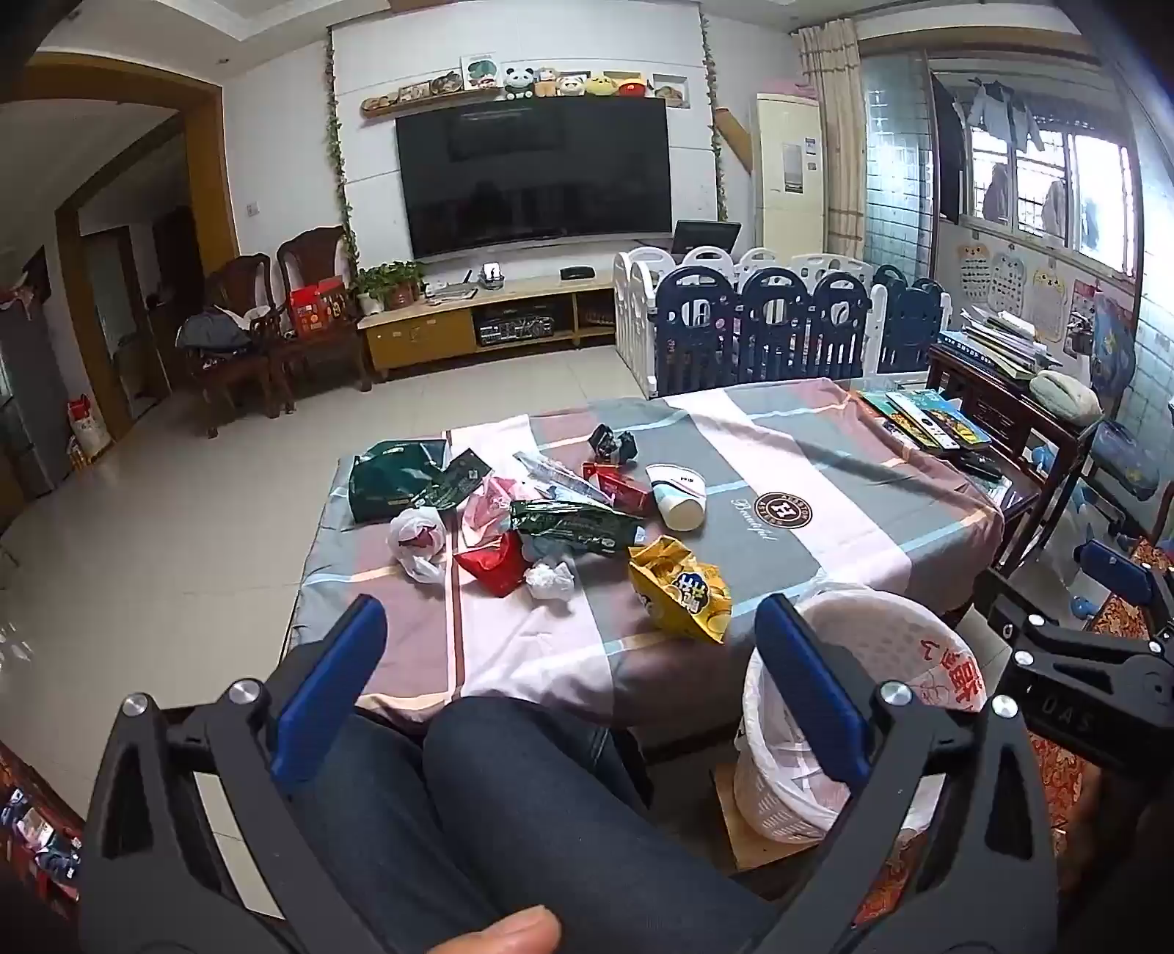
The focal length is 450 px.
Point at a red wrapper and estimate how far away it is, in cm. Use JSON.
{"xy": [495, 565], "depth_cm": 47.5}
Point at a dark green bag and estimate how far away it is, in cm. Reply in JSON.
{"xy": [388, 481], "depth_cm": 59.2}
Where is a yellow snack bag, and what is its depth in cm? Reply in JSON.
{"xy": [682, 591], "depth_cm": 40.9}
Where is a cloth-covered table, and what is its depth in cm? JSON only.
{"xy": [843, 470], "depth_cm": 60.9}
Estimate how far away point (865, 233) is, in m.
2.20
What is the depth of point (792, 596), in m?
0.43
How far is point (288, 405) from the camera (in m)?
2.29
